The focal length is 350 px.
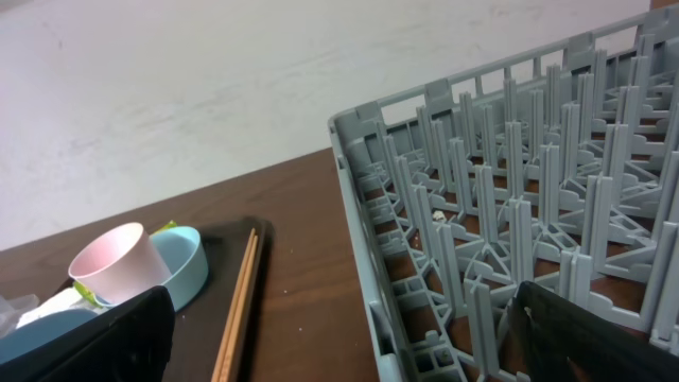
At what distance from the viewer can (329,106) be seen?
0.59m

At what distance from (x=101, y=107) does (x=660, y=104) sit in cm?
78.1

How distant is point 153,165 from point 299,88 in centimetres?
30.0

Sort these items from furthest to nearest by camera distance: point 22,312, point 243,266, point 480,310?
point 22,312, point 243,266, point 480,310

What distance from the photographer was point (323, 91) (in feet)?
1.88

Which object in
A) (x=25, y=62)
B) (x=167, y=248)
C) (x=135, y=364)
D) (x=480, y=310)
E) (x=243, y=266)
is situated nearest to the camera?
(x=135, y=364)

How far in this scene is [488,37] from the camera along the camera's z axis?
21.65 inches

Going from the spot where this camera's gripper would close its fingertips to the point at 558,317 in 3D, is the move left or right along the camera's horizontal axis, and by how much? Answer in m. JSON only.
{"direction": "right", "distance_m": 0.050}

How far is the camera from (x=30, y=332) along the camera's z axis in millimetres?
342

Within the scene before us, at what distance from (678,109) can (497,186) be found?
155mm

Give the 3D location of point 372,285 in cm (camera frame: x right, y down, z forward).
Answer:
(2.0, 5.3, 18.8)

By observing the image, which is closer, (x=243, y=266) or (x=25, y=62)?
(x=243, y=266)

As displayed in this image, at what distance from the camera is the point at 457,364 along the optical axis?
8.63 inches

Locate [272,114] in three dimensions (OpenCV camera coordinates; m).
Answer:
(-0.109, -0.128, 0.586)

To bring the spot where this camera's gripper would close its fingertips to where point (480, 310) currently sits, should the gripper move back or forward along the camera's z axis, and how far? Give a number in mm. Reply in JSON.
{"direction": "forward", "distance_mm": 107}

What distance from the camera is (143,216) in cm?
60.9

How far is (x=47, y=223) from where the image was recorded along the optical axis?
0.66 meters

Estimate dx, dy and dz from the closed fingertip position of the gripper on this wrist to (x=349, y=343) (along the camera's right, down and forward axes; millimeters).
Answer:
(11, 89, 182)

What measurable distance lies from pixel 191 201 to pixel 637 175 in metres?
0.61

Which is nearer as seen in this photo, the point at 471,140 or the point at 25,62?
the point at 471,140

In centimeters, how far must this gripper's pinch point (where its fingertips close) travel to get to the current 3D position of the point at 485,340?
15.6

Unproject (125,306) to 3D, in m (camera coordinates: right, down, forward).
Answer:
(-0.050, 0.027, 0.080)

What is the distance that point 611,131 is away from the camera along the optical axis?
10.41 inches

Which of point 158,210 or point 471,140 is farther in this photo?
point 158,210

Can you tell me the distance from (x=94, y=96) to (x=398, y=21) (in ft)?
1.65

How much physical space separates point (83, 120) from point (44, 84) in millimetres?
72

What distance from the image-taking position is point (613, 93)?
1.367ft
